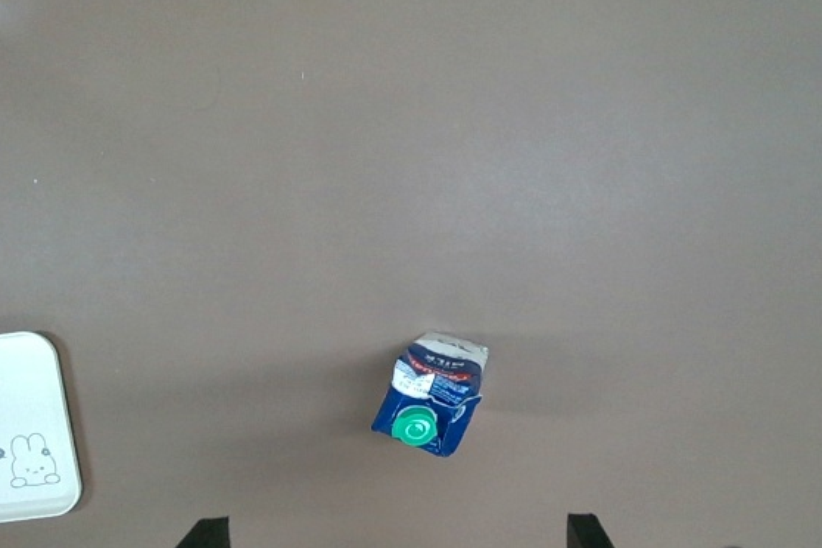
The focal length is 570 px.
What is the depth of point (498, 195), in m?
0.62
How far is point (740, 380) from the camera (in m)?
0.64
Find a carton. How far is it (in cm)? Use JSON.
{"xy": [430, 395], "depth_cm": 44.5}
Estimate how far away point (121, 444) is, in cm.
67.0
